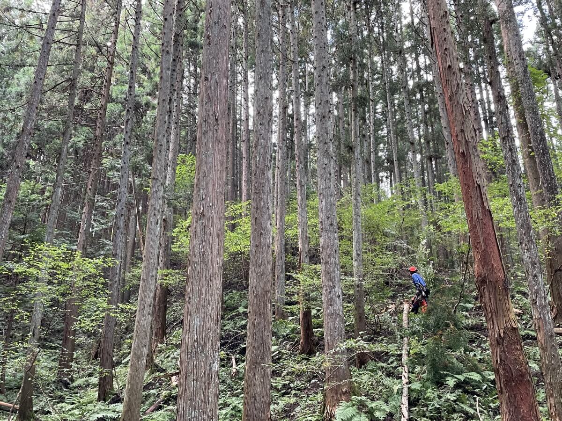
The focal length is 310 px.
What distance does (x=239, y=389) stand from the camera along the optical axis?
7.85 meters

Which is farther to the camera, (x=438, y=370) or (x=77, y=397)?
(x=77, y=397)

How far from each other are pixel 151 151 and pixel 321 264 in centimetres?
1398

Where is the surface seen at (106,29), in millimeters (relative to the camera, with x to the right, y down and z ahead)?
(-7939, -8237, 14023)

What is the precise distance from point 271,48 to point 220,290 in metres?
5.45

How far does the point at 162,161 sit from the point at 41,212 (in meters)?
13.7

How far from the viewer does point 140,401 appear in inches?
254

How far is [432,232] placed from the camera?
1323cm

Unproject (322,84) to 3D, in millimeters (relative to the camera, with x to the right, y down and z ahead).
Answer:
(932, -2796, 6852)

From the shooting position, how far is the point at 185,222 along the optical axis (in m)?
12.8

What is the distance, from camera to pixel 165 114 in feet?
25.2

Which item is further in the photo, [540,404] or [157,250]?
[157,250]

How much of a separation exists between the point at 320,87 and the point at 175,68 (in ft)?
14.6

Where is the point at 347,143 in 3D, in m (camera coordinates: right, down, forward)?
(2.02, -2.02, 9.31)

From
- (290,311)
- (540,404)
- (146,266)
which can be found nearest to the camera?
(540,404)

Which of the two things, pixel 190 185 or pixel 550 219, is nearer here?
pixel 550 219

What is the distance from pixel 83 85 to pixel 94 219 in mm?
9203

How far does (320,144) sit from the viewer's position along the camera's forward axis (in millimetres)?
6867

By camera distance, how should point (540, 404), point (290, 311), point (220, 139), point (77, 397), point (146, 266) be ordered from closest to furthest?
point (220, 139), point (540, 404), point (146, 266), point (77, 397), point (290, 311)

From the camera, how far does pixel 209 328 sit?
3.81 m

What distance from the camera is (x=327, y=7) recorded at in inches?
563

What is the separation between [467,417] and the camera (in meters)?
5.01

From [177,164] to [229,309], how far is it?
23.9 ft
